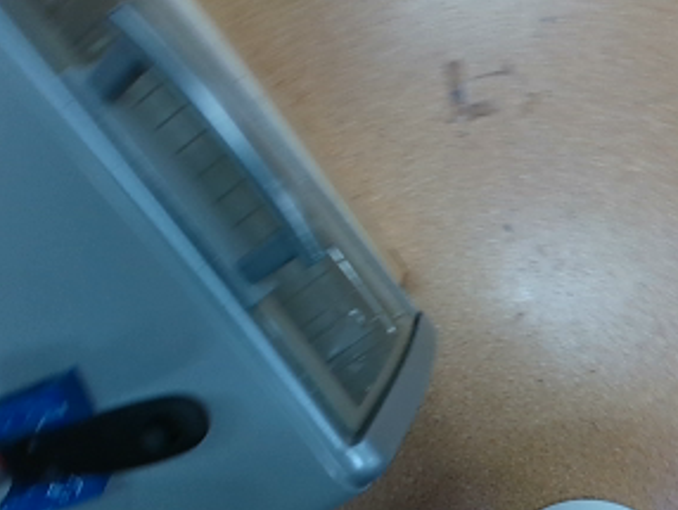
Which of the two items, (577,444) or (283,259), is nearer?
(283,259)

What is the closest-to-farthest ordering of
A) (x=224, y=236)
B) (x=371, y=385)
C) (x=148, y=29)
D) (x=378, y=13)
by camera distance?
(x=148, y=29) < (x=224, y=236) < (x=371, y=385) < (x=378, y=13)

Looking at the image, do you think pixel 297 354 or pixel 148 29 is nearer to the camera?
pixel 148 29

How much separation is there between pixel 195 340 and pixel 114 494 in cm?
8.4

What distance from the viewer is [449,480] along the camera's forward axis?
577 mm

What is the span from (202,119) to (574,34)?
327mm

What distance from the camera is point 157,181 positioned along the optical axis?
31.8 cm

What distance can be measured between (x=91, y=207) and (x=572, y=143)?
0.350 metres

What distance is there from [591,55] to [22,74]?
378 mm

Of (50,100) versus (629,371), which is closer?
(50,100)

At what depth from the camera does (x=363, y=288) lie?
1.429 feet

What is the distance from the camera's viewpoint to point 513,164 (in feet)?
1.743

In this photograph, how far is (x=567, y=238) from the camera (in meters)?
0.534

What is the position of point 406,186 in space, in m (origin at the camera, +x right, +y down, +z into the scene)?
(0.051, -0.052, 0.544)

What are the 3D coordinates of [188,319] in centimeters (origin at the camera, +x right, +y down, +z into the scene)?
(-6.6, 2.8, 32.0)

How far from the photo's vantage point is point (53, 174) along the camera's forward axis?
316mm

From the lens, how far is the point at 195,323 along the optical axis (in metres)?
0.320

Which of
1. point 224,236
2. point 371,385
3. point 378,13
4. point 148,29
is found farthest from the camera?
point 378,13

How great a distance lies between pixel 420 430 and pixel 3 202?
0.367m

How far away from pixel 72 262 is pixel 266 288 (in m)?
0.086

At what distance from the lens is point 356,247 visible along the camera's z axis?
1.549 feet

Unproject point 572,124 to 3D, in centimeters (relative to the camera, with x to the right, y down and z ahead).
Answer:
(16.8, -9.4, 52.1)

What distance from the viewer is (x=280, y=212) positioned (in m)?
0.297
